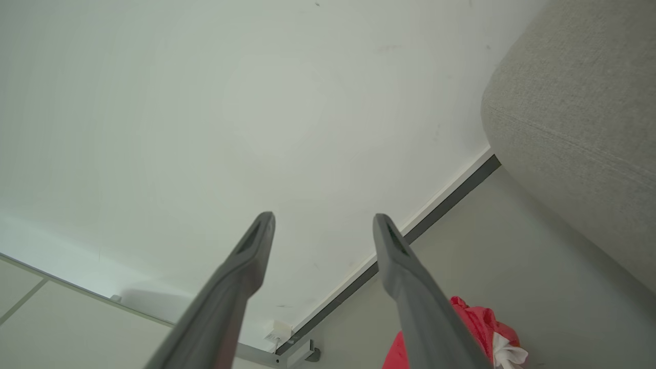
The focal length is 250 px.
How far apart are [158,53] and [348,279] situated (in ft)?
2.733

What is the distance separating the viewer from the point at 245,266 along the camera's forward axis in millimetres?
81

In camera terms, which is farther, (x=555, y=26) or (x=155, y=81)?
(x=155, y=81)

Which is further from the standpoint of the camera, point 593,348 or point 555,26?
point 593,348

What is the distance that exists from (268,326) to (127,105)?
0.925 metres

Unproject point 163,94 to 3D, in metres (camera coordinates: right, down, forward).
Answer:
(-0.377, -0.255, 0.571)

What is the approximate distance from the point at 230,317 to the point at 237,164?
651mm

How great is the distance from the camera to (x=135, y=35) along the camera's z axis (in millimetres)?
505

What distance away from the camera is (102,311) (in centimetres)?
71.4

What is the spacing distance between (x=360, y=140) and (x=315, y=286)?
57.6 cm

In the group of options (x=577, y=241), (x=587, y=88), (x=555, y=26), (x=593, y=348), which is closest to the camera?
(x=587, y=88)

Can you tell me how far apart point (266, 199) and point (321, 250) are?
0.838 feet

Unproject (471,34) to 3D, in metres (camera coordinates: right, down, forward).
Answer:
(0.301, -0.352, 0.502)

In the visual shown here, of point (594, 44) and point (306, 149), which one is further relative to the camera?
point (306, 149)

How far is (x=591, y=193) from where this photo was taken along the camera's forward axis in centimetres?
20.7

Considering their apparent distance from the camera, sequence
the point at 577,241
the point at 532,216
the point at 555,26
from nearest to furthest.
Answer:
the point at 555,26 < the point at 577,241 < the point at 532,216

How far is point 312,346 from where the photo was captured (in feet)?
2.932

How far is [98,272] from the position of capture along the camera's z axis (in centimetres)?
90.3

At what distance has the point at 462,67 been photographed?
537mm

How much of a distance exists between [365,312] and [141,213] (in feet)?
2.570

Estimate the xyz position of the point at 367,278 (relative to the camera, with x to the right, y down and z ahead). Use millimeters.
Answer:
(148, 268, 908)

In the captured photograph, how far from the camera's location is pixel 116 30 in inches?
19.60

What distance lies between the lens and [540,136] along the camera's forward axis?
250mm
